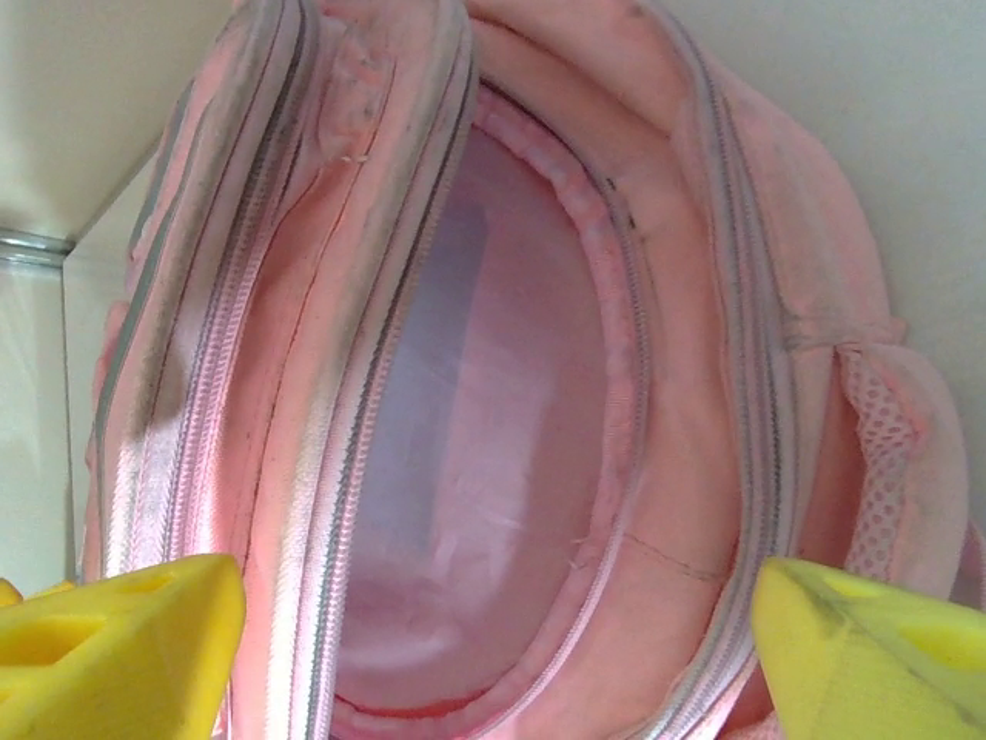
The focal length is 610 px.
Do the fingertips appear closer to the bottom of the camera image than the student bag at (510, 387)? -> yes
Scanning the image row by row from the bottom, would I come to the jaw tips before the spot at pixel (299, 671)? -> no
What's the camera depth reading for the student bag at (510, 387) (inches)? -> 7.5 inches
